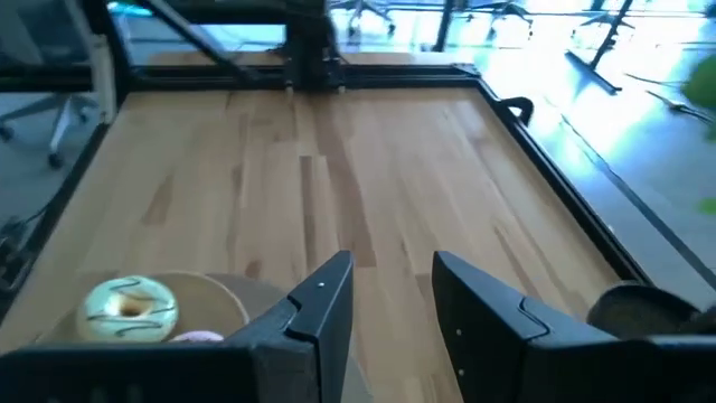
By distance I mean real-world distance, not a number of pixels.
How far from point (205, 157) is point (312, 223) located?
222 mm

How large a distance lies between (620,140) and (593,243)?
212.0cm

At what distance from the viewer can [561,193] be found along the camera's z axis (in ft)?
1.86

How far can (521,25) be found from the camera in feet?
11.13

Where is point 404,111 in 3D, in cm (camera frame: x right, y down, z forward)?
(7.5, -17.8, 70.6)

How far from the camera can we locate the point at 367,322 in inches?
15.58

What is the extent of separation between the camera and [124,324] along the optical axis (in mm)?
323

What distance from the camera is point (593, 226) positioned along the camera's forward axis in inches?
20.18

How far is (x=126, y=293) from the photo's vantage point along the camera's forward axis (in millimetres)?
349

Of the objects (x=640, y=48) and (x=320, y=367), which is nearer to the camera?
(x=320, y=367)

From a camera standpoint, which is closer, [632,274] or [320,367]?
[320,367]

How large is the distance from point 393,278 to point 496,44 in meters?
3.18

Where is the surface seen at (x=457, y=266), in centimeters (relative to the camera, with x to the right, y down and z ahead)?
(2.3, 1.6, 9.2)

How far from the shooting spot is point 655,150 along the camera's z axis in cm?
213.4

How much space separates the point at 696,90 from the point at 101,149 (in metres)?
3.47

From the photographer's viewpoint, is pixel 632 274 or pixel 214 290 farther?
pixel 632 274

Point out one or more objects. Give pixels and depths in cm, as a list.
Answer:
- green-white donut (132, 307): 34.5 cm

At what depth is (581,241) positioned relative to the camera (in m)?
0.50
